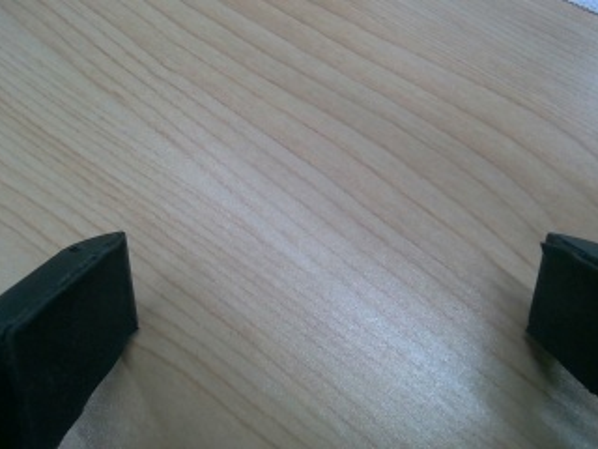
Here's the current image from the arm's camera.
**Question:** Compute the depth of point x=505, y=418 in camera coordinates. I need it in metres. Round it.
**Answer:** 0.09 m

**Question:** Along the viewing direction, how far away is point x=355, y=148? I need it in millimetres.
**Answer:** 119 mm

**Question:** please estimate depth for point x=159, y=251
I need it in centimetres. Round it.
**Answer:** 11 cm

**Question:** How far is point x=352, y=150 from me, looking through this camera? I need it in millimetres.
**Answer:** 119 mm

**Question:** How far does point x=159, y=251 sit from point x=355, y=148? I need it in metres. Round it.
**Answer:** 0.06 m

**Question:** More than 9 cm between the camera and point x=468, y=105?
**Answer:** yep

